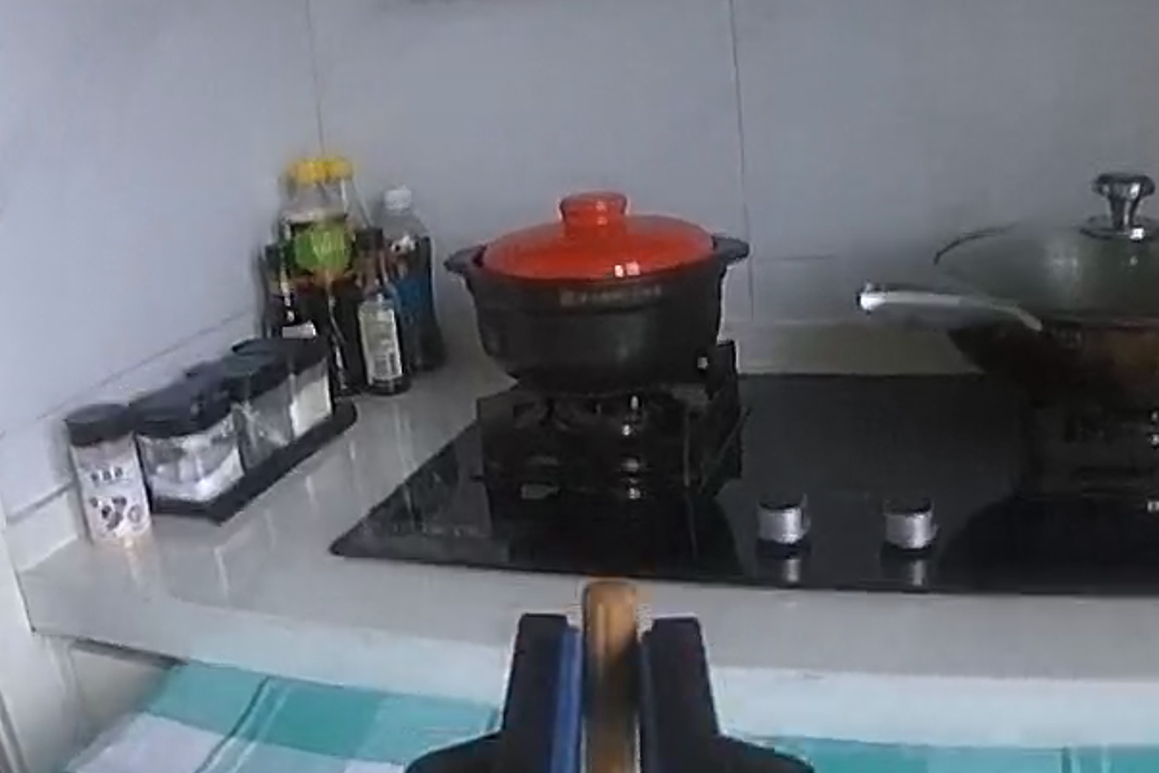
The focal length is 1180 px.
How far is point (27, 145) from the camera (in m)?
0.872
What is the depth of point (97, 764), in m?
0.693
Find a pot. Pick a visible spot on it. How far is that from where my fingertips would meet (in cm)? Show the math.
Where the fingertips would meet: pixel (611, 659), depth ≈ 12.9 cm
Pot: pixel (604, 300), depth ≈ 90.1 cm
Forward = object depth - fingertip depth = 90.1 - 12.9 = 77.2 cm
Right of the fingertips ≈ 0.1 cm
Down from the fingertips ≈ -6.2 cm
Total distance = sqrt(forward^2 + right^2 + down^2) = sqrt(77.2^2 + 0.1^2 + (-6.2)^2) = 77.4 cm
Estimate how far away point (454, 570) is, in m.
0.827
